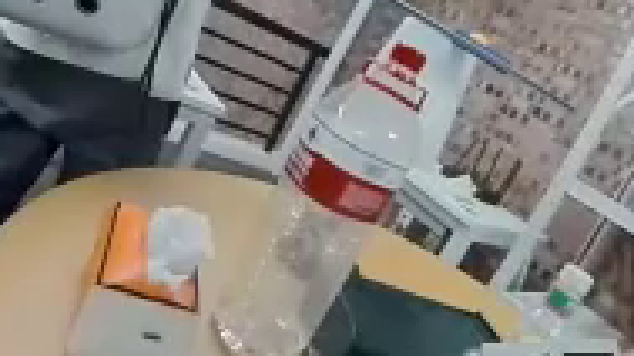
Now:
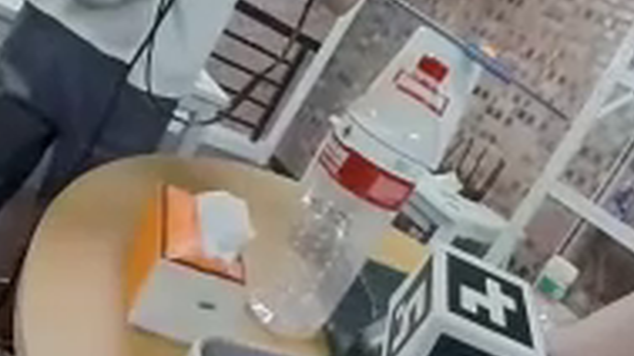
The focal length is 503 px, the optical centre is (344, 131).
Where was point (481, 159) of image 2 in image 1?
[497, 160]
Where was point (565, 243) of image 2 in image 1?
[587, 244]
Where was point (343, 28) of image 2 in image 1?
[352, 32]
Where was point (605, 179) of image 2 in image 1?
[627, 175]
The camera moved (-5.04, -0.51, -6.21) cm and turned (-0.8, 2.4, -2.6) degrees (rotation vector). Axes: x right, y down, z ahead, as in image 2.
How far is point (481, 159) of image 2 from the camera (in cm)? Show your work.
In image 1: (497, 160)
Lens distortion: small
Without the rotation = (497, 160) rotated by (0.8, -2.4, 2.6) degrees = (473, 159)
Shift in x = 473 - 481 = -8 px, too small to triangulate
Estimated depth ≈ 252.8 cm
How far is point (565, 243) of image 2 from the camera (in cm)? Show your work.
In image 1: (587, 244)
Lens distortion: too large to triangulate
Estimated depth ≈ 205.3 cm
